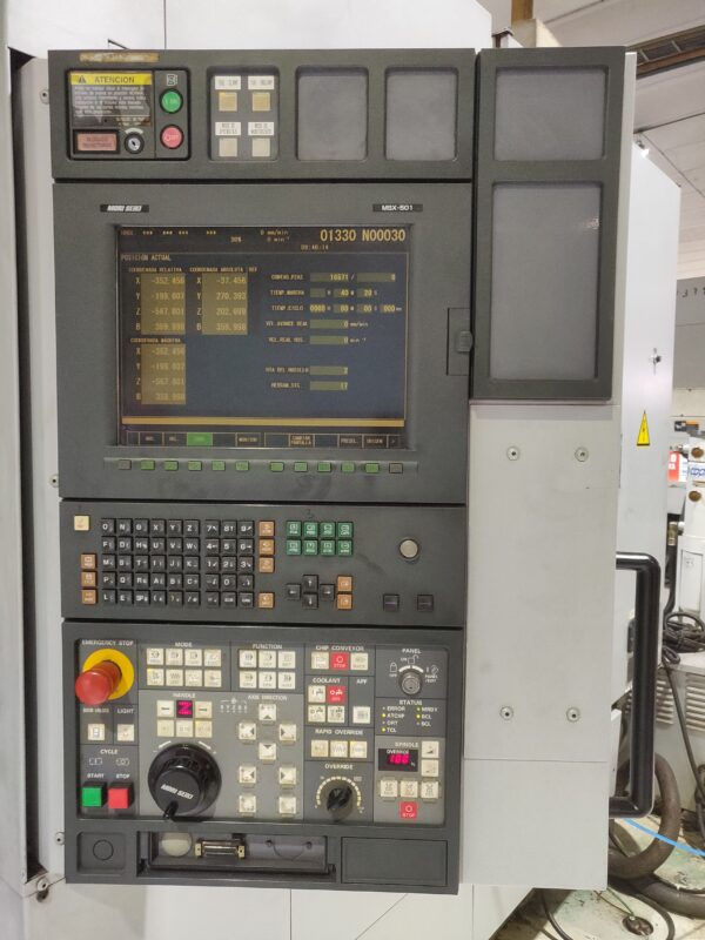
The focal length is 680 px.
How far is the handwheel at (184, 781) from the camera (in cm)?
67.0
